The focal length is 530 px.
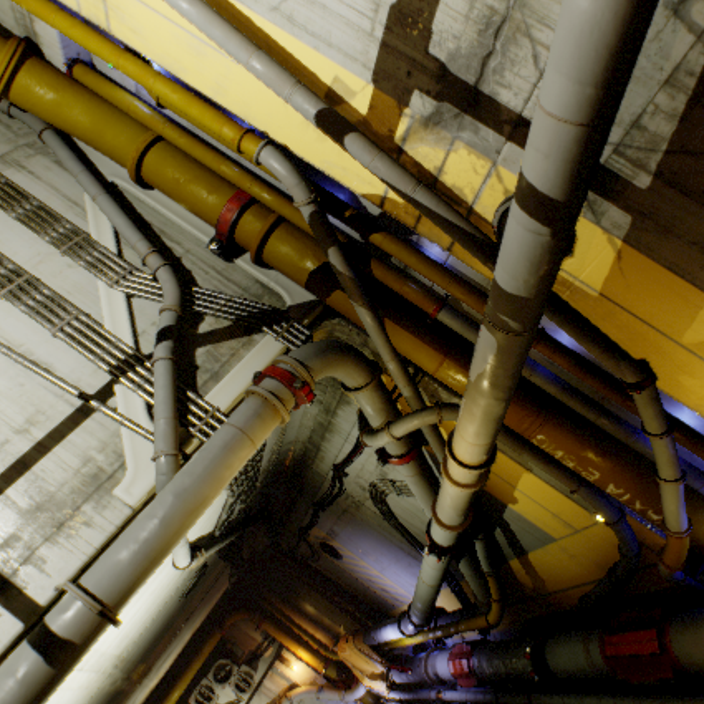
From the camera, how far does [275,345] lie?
745 centimetres

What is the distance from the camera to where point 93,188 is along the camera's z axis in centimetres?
780

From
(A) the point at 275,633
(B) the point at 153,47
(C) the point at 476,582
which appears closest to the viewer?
(B) the point at 153,47

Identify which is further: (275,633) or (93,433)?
(275,633)

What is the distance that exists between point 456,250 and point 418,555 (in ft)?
31.6

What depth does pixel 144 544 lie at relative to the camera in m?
5.54

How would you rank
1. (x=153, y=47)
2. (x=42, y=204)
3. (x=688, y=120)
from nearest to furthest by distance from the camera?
(x=688, y=120), (x=153, y=47), (x=42, y=204)

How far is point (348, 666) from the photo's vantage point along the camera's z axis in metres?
22.0

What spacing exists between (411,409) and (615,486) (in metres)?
2.95

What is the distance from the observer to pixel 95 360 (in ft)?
22.3

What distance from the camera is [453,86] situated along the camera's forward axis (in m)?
4.54

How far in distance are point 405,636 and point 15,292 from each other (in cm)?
1190

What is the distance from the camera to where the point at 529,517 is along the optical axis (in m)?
9.07

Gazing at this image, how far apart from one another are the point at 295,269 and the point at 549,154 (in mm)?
4661

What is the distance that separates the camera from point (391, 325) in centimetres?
718

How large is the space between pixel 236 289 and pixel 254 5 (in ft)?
12.4

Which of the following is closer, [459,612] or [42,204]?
[42,204]

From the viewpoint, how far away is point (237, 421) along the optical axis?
20.7 ft

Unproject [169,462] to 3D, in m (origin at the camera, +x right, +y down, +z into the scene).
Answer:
(-1.96, 1.19, 6.16)

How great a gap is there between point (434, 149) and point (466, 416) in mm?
2872

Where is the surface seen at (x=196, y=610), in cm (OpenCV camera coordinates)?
(-457, 768, 1717)

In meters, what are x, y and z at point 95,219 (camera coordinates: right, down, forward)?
(-3.64, -1.93, 7.88)

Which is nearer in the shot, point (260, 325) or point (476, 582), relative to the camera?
point (260, 325)
